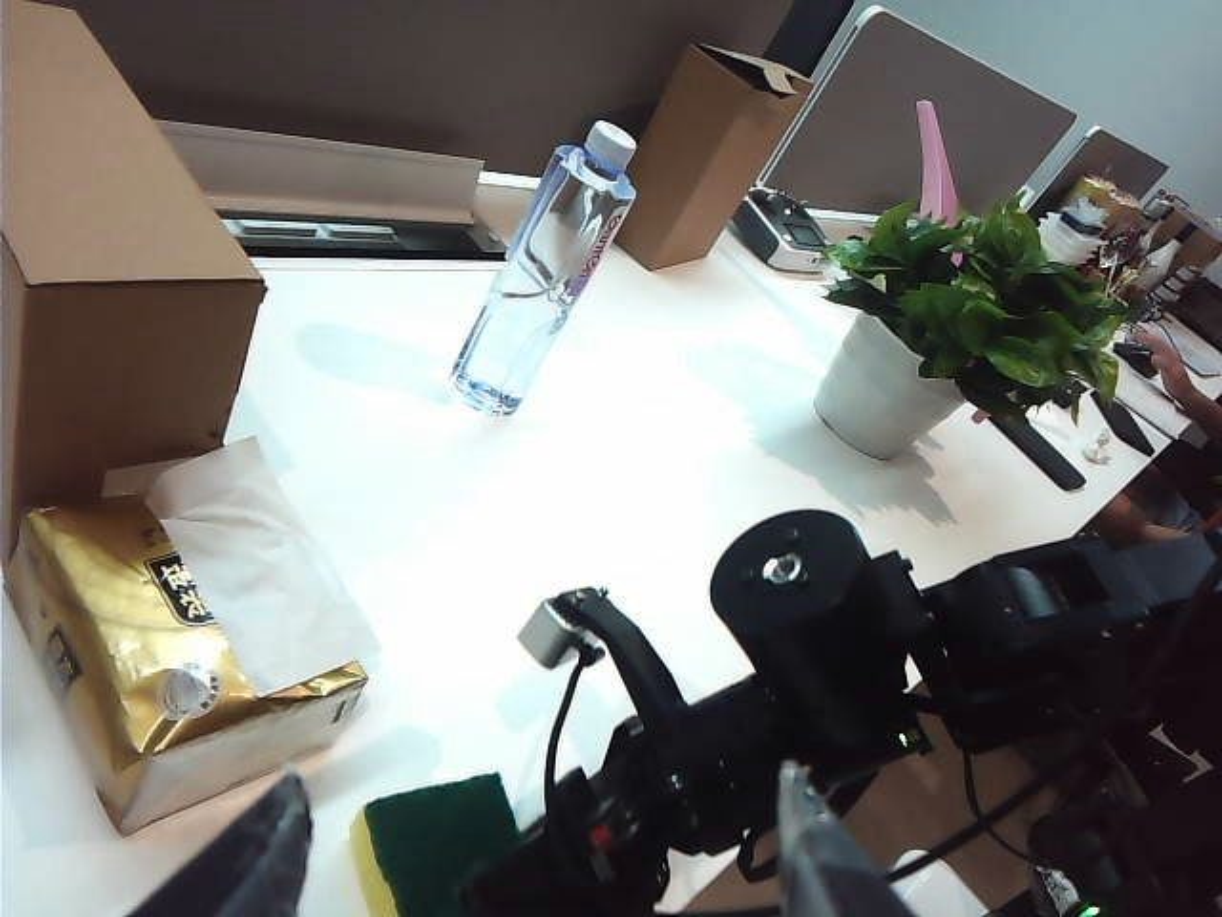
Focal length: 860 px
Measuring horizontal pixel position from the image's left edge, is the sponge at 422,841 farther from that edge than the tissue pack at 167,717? Yes
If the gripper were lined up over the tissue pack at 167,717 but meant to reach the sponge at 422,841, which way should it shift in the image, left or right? Right
